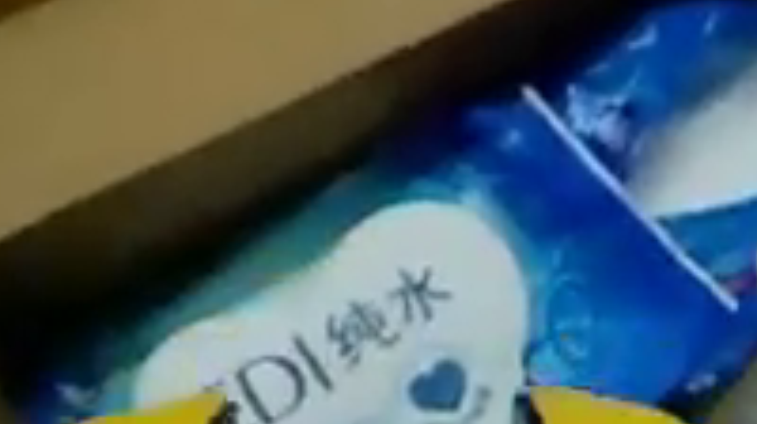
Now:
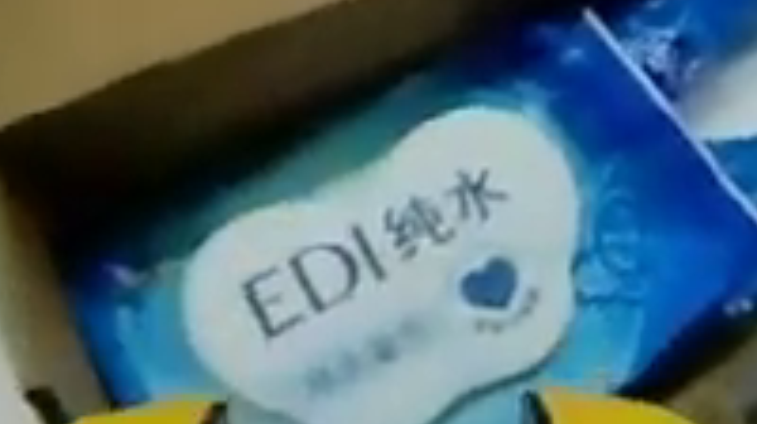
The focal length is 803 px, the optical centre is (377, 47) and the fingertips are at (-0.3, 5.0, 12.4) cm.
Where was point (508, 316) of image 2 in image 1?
[459, 418]
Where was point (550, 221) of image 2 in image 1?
[498, 315]
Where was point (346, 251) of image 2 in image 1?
[291, 363]
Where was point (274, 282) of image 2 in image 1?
[220, 396]
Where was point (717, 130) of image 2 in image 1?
[670, 204]
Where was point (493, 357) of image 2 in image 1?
out of view
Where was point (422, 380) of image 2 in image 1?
out of view
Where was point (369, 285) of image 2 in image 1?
[316, 396]
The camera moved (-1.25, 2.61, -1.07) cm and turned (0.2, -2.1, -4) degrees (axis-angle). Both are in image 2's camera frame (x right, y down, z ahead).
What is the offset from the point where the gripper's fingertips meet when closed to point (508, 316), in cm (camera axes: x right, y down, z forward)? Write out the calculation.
Match in image 1: (459, 418)
Lens distortion: too large to triangulate
Estimated depth ≈ 19.7 cm
Right of the camera ≈ 3.4 cm
Down from the camera ≈ 6.9 cm
From the fingertips = (right, down, depth) − fingertips = (3.4, 6.9, 19.7) − (-0.3, 5.0, 12.4) = (3.7, 1.9, 7.3) cm
Would closing now pinch that exact spot? no
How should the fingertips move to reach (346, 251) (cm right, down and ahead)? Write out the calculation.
Match in image 1: (291, 363)
Lens distortion: too large to triangulate
Estimated depth ≈ 20.6 cm
Right of the camera = (x − centre x) × depth ÷ focal length = (346 − 377) × 20.6 ÷ 803 = -0.8 cm
Down from the camera = (y − centre y) × depth ÷ focal length = (251 − 47) × 20.6 ÷ 803 = 5.2 cm
From the fingertips = (right, down, depth) − fingertips = (-0.8, 5.2, 20.6) − (-0.3, 5.0, 12.4) = (-0.5, 0.2, 8.2) cm
Would closing now pinch that exact spot? no
